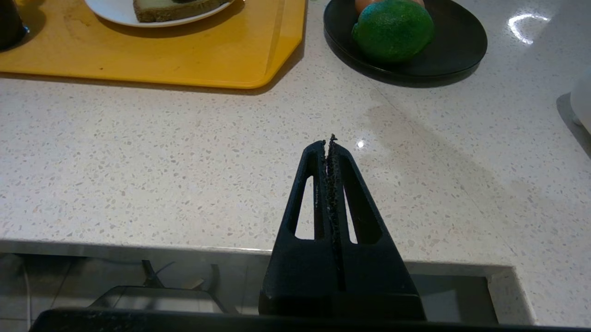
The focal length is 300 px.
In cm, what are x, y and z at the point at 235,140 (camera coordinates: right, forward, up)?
(-5.8, 28.3, 2.6)

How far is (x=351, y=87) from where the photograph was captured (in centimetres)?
33.0

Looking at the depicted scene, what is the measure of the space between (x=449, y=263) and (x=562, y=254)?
0.092 meters

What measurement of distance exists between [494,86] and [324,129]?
214 millimetres

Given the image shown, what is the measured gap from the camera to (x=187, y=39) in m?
0.363

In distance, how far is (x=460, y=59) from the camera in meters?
0.349

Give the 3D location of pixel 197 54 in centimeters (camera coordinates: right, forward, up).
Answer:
(-11.5, 34.8, 13.2)

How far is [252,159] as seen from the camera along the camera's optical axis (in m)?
0.271

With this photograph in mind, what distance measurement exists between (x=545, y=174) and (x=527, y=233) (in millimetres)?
72

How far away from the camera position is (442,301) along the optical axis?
0.804ft

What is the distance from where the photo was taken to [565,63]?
374 millimetres

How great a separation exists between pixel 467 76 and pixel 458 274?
23.4 centimetres

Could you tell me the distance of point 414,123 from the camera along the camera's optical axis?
30.5 centimetres

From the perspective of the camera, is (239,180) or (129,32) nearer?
(239,180)

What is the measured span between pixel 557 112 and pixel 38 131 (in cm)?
52.7

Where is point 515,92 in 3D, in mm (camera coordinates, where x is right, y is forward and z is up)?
(249, 339, 86)

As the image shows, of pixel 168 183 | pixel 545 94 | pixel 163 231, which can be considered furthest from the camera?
pixel 545 94

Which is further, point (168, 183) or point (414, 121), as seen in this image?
point (414, 121)

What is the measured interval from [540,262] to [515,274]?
0.025 meters

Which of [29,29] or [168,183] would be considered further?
[29,29]

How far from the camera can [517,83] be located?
348 millimetres

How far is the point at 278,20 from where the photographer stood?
0.393 meters

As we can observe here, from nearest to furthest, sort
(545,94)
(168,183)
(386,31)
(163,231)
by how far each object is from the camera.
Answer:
1. (163,231)
2. (168,183)
3. (386,31)
4. (545,94)
